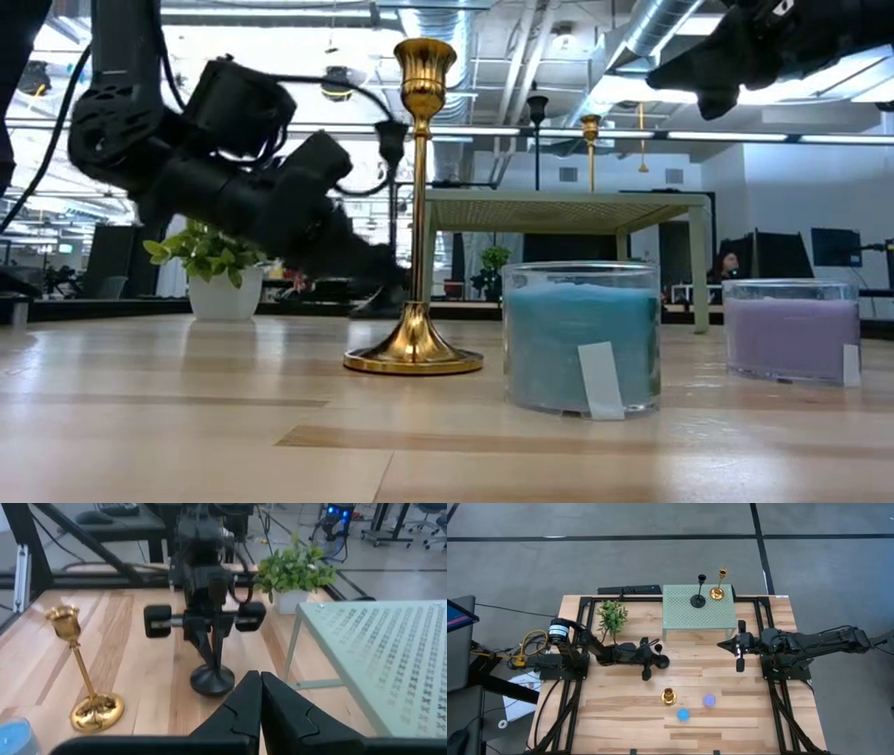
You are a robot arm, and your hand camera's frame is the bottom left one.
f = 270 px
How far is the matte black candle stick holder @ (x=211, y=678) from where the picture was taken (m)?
0.415
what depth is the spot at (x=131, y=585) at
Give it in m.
0.702
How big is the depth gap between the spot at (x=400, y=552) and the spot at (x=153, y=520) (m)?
2.921
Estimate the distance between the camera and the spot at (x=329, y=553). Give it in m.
3.546
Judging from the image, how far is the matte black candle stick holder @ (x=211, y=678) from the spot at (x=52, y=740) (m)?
0.219
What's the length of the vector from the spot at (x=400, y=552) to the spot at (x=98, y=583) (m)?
4.548
